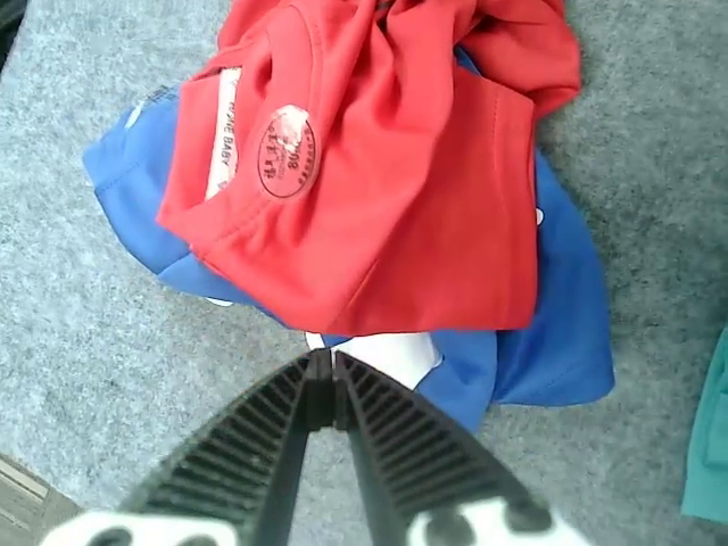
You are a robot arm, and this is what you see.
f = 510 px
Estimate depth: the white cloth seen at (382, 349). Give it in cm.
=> Approx. 24.4 centimetres.
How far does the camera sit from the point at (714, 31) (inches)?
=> Approx. 10.1 inches.
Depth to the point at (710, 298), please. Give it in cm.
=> Approx. 25.6 centimetres.
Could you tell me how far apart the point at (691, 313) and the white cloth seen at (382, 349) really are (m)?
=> Approx. 0.156 metres.
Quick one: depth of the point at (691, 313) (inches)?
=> Approx. 10.1 inches.
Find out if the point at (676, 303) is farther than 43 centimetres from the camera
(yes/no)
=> No.
